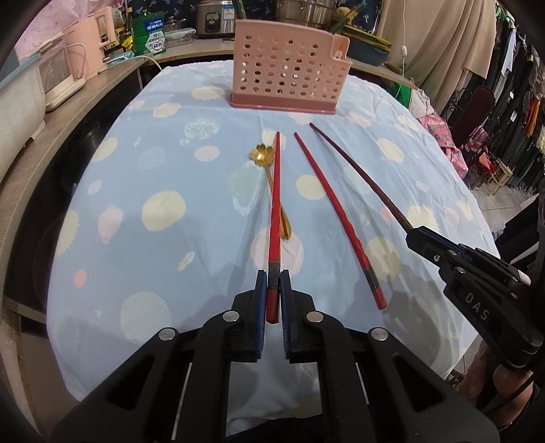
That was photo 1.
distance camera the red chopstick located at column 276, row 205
18.7 cm
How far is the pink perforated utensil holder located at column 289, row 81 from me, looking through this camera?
26.7 cm
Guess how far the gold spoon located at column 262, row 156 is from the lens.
23.6 cm
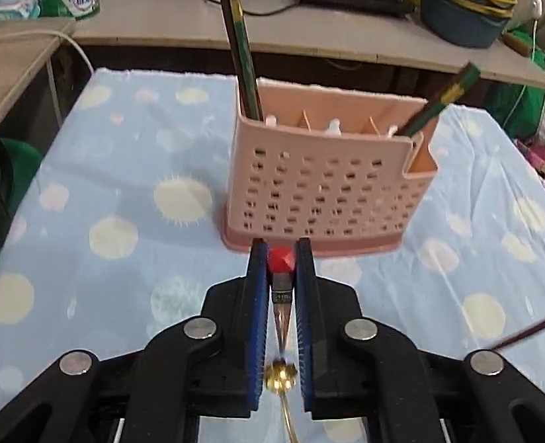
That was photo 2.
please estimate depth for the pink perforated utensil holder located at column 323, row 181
32.6 cm
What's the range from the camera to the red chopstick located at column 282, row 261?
11.8 cm
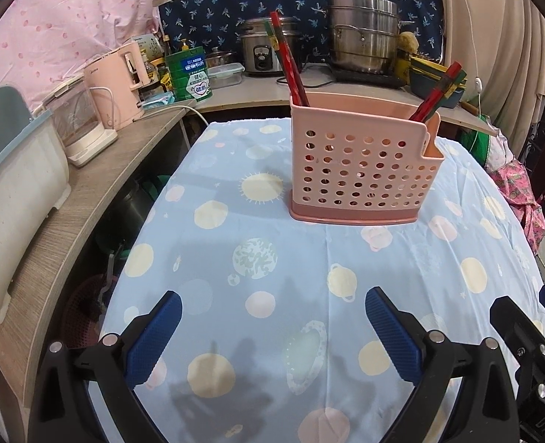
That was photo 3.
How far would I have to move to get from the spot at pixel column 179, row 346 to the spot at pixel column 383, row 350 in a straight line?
20.1 cm
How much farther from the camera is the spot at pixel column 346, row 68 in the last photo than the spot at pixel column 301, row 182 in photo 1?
44.5 cm
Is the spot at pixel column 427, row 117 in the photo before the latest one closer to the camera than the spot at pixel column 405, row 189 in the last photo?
No
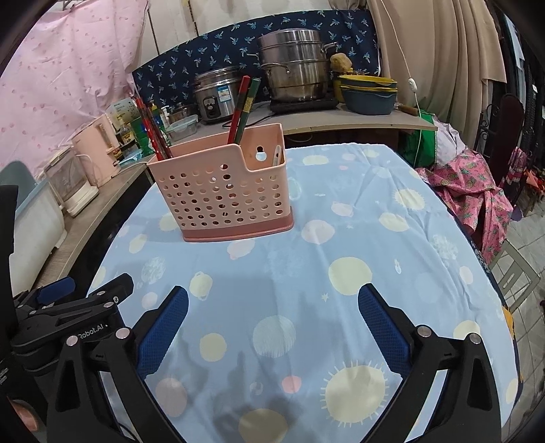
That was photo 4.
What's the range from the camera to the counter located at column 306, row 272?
25.4 cm
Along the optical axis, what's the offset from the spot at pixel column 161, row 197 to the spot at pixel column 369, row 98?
13.2 cm
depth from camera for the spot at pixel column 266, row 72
68.8 cm
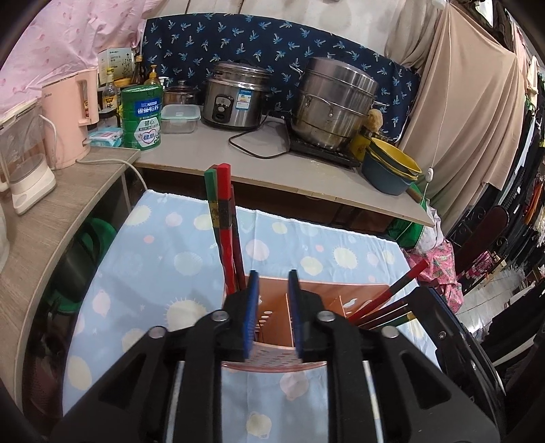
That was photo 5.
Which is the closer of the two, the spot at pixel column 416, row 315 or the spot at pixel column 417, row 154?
The spot at pixel column 416, row 315
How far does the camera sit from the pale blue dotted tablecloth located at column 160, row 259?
30.6 cm
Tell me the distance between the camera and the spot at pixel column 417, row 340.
30.7 cm
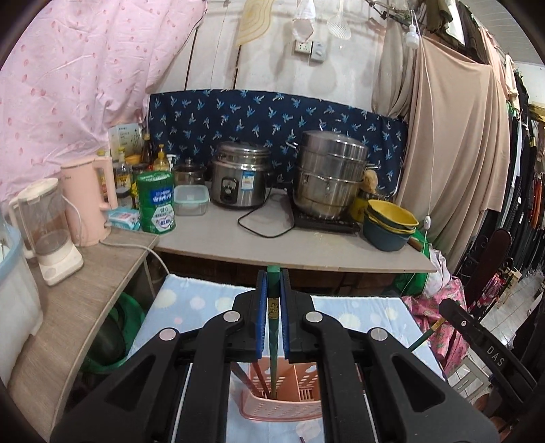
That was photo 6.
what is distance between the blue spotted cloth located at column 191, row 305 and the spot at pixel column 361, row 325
40.8 cm
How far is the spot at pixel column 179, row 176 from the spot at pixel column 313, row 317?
98.9 cm
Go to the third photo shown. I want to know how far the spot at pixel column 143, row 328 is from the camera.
7.3 cm
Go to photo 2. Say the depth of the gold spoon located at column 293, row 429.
28.6 cm
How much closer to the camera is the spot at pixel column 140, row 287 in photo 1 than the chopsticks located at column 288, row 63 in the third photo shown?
4.6 cm
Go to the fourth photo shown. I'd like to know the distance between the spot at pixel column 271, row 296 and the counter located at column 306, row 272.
5.2 cm
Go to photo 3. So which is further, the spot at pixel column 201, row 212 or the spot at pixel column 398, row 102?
The spot at pixel column 201, row 212
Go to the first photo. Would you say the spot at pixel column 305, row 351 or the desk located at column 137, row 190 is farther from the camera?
The desk located at column 137, row 190
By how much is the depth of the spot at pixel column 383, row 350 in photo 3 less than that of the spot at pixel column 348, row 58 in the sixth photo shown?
71.4 cm
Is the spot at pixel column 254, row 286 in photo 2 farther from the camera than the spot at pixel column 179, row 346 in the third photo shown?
No
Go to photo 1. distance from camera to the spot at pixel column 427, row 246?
13.4 cm
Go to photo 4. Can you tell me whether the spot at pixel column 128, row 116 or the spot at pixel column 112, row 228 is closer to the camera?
The spot at pixel column 112, row 228
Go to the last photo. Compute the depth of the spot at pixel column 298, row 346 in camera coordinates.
6.7 cm
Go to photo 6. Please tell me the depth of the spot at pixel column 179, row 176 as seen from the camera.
91.4 cm
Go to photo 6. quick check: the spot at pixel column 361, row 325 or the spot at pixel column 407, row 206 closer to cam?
The spot at pixel column 361, row 325
